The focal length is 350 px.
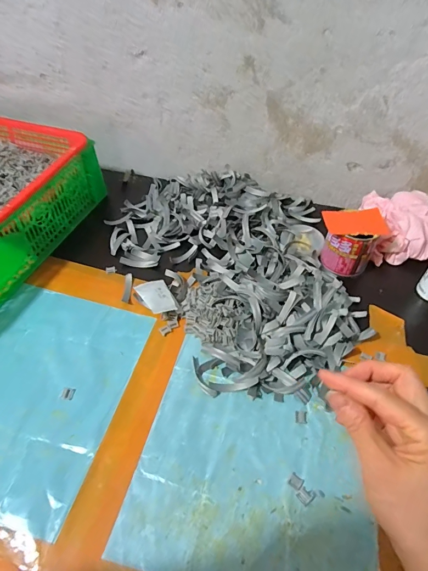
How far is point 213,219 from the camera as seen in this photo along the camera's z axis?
555mm

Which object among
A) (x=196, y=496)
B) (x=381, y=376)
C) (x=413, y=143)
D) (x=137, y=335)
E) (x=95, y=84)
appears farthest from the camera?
(x=95, y=84)

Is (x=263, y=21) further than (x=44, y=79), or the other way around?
(x=44, y=79)

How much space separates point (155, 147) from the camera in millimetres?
631

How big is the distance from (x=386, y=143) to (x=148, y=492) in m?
0.547

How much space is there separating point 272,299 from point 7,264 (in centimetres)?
35.0

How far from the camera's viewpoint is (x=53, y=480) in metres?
0.326

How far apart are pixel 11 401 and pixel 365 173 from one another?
1.901ft

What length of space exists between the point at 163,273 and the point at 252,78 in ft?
1.009

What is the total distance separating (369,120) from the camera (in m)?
0.509

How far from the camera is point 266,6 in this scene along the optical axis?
1.456 ft

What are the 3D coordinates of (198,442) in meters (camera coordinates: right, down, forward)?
(-0.016, 0.156, 0.352)

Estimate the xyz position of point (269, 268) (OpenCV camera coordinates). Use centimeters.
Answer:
(7.7, -2.4, 49.3)

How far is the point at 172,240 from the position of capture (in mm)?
546

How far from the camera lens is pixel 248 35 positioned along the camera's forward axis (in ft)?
1.545

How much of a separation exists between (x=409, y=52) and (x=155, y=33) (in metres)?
0.340

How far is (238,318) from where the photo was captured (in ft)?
1.430

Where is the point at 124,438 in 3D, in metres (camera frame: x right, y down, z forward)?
(-0.089, 0.152, 0.351)

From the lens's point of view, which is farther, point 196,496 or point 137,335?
point 137,335

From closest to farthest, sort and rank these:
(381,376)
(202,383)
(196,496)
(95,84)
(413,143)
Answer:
(381,376) < (196,496) < (202,383) < (413,143) < (95,84)

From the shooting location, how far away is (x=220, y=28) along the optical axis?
1.561 feet

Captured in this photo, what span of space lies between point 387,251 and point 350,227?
0.088 m

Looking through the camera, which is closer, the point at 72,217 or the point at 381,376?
the point at 381,376
